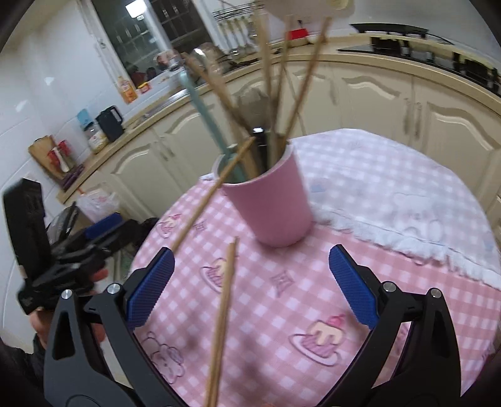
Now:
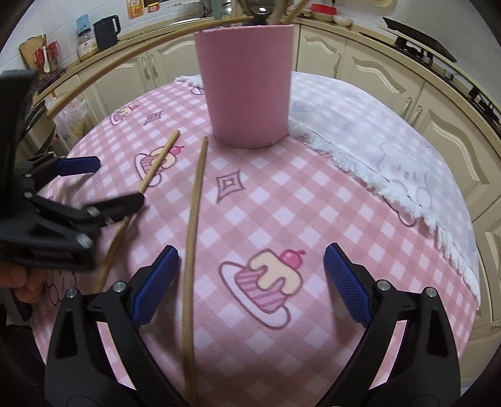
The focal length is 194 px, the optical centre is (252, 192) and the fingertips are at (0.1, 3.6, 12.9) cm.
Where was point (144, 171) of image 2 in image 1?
[214, 282]
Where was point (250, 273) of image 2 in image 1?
[310, 338]
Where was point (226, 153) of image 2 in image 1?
[272, 255]
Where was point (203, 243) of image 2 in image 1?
[275, 326]
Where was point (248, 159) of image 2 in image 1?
[290, 257]
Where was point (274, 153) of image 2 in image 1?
[308, 245]
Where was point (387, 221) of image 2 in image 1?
[403, 270]
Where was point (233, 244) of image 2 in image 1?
[295, 322]
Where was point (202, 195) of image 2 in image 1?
[265, 294]
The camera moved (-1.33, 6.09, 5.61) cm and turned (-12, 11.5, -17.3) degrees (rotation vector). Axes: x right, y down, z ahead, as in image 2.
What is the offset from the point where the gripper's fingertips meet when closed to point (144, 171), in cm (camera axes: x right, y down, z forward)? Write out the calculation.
Match in image 1: (214, 282)
Lens distortion: too large to triangulate
Estimated depth ≈ 16.4 cm
Right of the camera ≈ -10.3 cm
Down from the camera ≈ -2.0 cm
From the fingertips = (right, down, depth) − fingertips = (-10.3, -2.0, 16.4) − (0.1, 3.6, 12.9) = (-10.4, -5.6, 3.5) cm
If I closed now, would that point be between the fingertips? no
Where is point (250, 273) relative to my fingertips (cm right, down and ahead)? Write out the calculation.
Match in image 1: (310, 338)
Lens distortion: too large to triangulate
Estimated depth ≈ 11.3 cm
Right of the camera ≈ -0.1 cm
Down from the camera ≈ 5.0 cm
From the fingertips = (right, down, depth) − fingertips = (-0.1, 5.0, 11.3) − (0.1, 3.6, 12.9) = (-0.2, 1.4, -1.6) cm
If I closed now, would that point be between the fingertips? yes
